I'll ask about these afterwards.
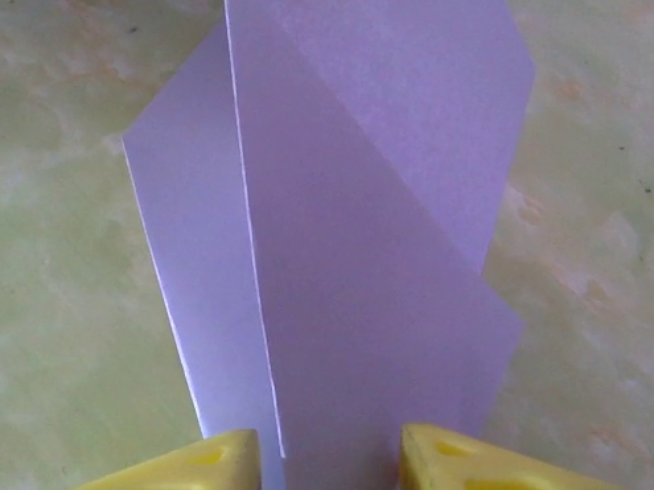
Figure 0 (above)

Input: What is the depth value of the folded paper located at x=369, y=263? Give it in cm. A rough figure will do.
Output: ~11 cm
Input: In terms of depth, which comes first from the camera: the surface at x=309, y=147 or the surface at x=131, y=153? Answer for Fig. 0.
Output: the surface at x=309, y=147
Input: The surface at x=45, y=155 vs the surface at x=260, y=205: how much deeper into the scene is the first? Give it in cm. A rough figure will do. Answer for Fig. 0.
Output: ~3 cm
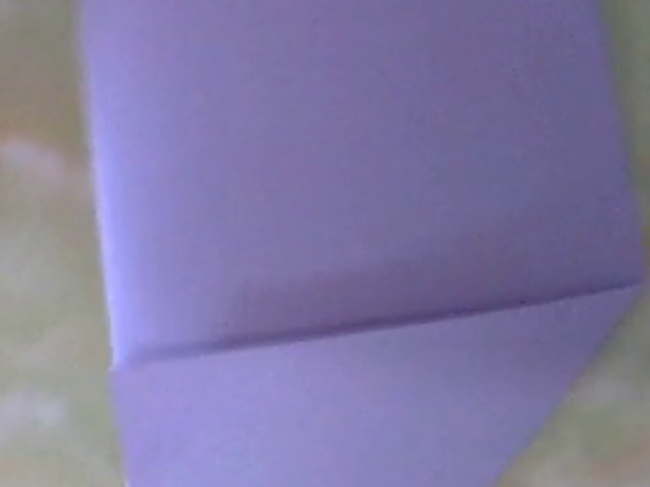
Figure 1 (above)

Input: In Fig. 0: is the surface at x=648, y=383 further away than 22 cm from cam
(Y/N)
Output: N
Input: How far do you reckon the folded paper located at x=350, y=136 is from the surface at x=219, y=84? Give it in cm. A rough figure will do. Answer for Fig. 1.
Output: ~3 cm
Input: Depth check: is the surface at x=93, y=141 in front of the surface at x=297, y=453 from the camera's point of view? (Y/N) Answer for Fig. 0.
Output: N
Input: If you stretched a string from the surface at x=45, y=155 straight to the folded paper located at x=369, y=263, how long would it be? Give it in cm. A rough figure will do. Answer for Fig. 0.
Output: ~8 cm
